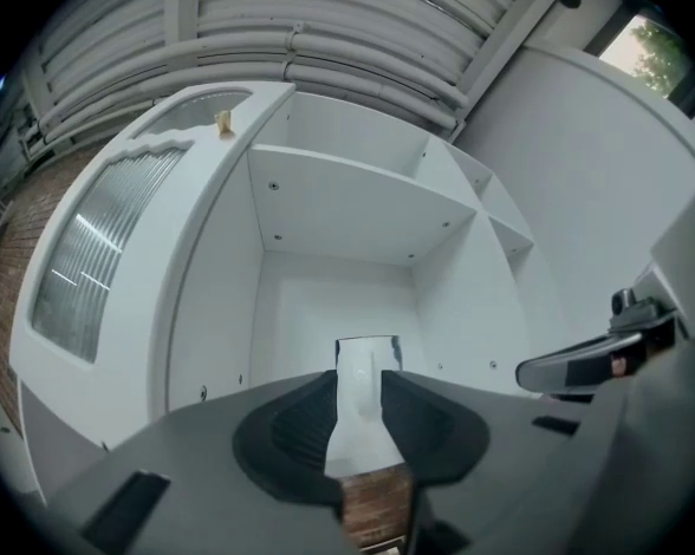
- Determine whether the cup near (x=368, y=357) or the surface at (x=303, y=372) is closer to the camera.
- Should be the cup near (x=368, y=357).
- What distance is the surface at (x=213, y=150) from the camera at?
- Somewhere near 0.143 m.
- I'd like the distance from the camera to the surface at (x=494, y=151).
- That's 0.738 m.
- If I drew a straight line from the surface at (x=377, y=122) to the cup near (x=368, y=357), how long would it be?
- Just about 0.551 m.
